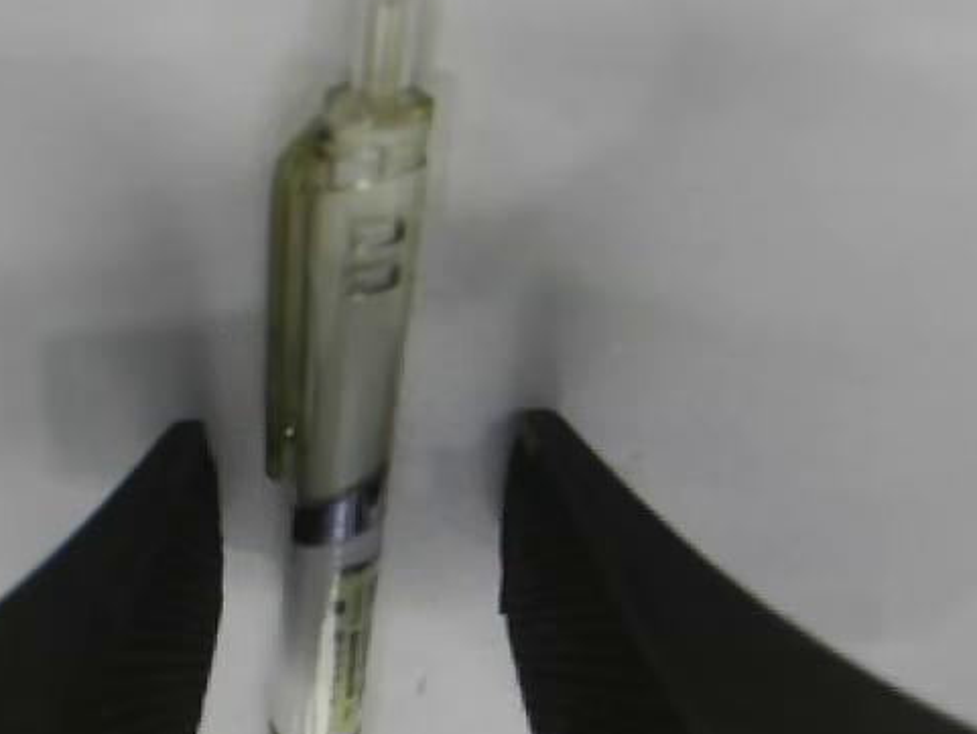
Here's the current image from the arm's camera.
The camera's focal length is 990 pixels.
Q: Check the wrist cam and decide if the hand goes up or down to aim at the pen near (346, 399). Reply in plain English.
A: I'd say up.
